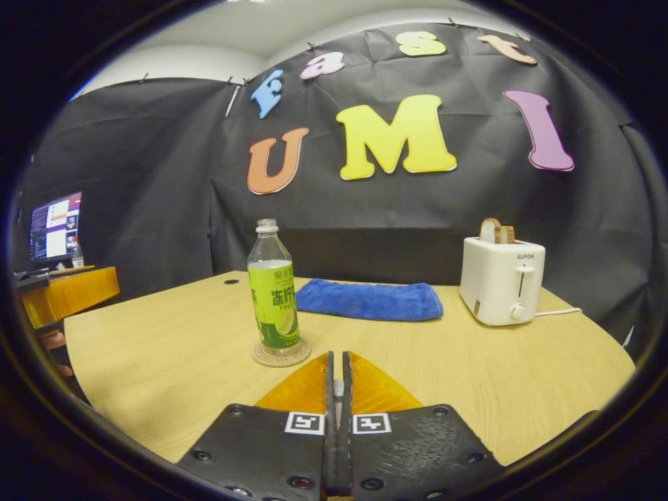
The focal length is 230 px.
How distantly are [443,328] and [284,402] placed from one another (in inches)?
13.79

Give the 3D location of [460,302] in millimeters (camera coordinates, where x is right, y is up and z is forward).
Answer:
(296, -137, 449)

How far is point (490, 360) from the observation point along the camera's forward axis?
21.6 centimetres

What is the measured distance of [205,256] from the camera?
103.1cm

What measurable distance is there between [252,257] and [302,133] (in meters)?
0.736

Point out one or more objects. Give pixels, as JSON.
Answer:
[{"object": "monitor", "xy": [56, 229]}, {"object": "water bottle", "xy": [273, 291]}]

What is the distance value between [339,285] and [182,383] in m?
0.459

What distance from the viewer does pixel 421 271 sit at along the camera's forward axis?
0.597 m

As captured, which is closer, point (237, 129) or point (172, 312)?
point (172, 312)

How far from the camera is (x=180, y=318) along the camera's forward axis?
403mm

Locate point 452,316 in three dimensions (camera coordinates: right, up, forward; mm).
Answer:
(237, -150, 382)

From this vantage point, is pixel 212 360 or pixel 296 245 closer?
pixel 212 360

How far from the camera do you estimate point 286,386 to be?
9.5 centimetres

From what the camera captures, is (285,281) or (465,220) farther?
(465,220)

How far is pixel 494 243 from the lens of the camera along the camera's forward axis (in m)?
0.332

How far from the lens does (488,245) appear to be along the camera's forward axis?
331 millimetres

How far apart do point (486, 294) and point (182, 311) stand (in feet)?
2.191

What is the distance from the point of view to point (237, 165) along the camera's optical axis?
3.107 ft
